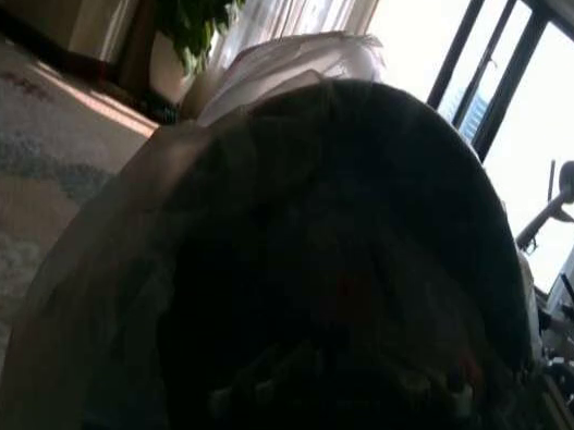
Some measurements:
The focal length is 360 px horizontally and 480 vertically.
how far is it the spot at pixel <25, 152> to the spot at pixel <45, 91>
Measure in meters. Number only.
0.69
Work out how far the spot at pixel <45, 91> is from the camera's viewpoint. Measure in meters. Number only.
1.71
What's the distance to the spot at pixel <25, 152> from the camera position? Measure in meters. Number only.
1.16
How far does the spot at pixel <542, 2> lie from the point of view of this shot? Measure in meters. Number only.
3.23
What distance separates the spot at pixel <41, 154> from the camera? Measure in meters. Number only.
1.21
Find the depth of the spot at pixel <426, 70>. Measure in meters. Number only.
3.30
